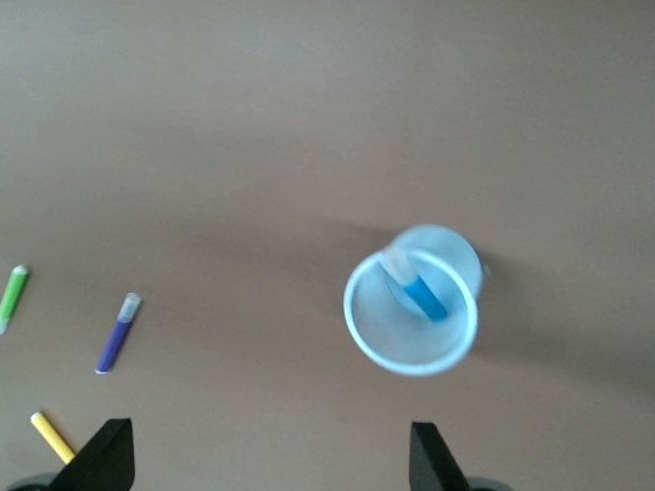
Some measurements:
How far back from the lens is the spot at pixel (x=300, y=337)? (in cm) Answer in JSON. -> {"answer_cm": 46.8}
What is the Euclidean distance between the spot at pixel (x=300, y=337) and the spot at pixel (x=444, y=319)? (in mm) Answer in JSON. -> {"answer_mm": 149}
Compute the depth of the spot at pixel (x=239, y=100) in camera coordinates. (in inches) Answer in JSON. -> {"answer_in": 17.1}
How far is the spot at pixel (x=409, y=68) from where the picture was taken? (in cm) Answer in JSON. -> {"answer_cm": 37.5}
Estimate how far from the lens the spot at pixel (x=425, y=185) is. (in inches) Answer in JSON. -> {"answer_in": 15.4}
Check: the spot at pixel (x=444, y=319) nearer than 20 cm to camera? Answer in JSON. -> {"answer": false}
